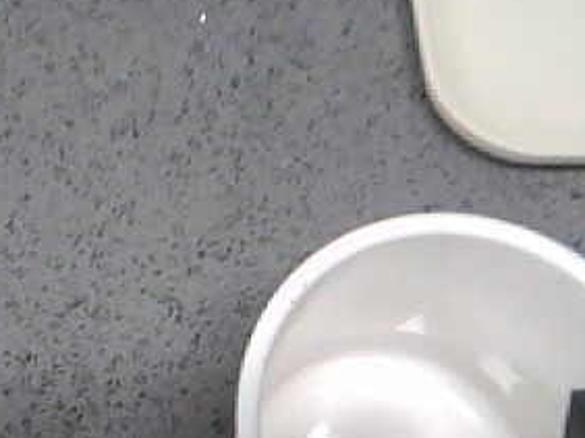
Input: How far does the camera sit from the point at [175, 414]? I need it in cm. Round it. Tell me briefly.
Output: About 28 cm.
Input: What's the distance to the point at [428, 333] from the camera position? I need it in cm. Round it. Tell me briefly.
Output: Roughly 27 cm from the viewpoint.
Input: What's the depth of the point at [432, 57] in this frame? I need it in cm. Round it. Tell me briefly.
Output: Estimated at 33 cm.
